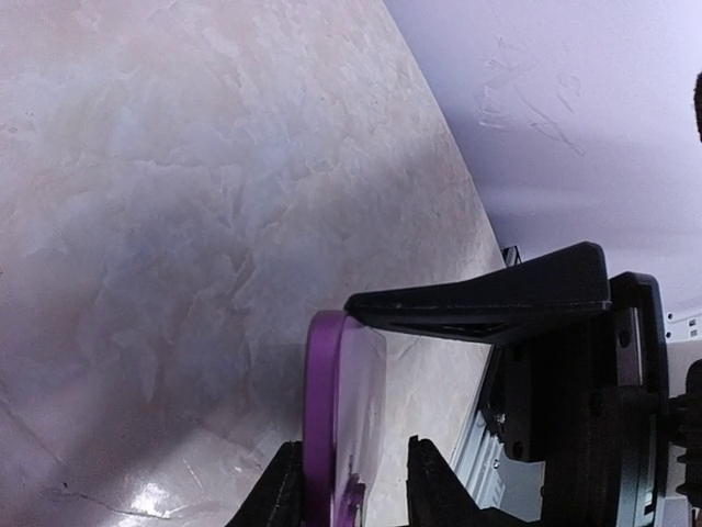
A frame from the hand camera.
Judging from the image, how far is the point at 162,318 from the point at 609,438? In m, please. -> 0.157
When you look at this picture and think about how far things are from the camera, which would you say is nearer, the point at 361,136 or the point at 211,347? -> point at 211,347
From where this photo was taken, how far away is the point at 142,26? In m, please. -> 0.144
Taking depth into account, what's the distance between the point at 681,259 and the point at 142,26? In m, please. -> 0.737
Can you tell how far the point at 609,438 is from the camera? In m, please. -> 0.090
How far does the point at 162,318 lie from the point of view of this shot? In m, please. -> 0.133
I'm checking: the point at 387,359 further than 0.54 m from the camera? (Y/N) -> N
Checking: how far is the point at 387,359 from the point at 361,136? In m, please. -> 0.159
